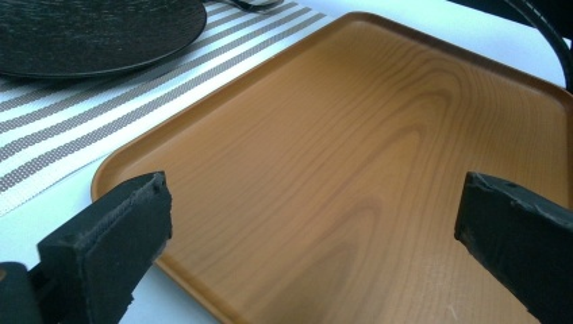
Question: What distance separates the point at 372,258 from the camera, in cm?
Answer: 16.5

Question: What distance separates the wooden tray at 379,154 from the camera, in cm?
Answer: 22.2

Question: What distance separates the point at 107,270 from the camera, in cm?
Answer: 6.0

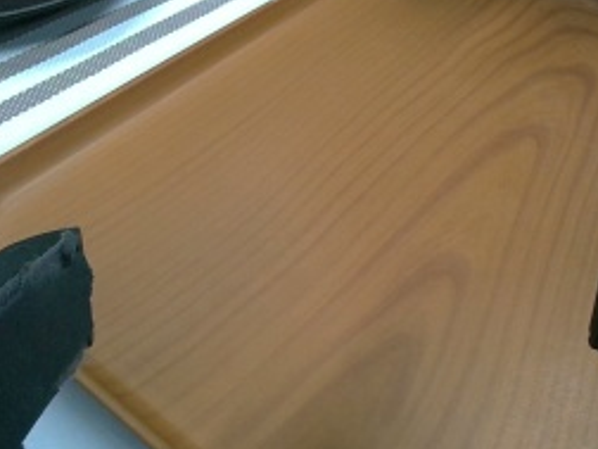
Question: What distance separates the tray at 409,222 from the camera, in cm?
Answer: 19.8

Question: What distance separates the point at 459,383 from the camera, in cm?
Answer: 16.0

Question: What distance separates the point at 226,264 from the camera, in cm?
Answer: 17.4

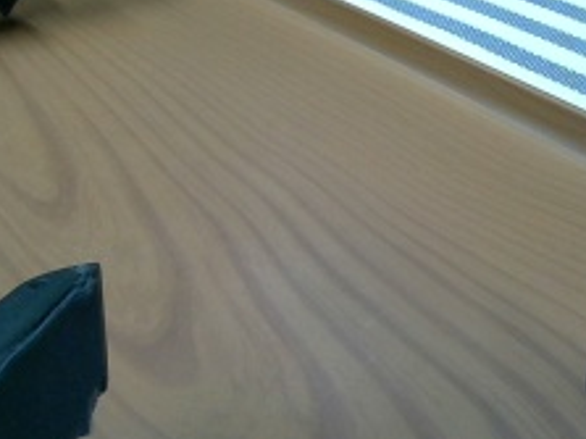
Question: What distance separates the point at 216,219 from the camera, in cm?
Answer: 18.3

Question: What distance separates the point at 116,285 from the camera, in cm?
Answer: 16.8

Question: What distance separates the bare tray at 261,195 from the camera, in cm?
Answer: 18.8

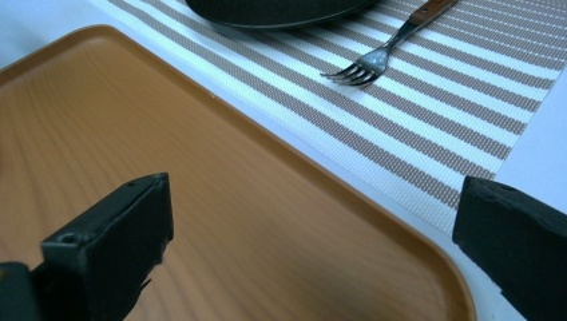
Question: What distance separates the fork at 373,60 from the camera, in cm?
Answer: 22.1

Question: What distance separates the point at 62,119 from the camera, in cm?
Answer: 22.7

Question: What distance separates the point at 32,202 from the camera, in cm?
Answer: 18.7

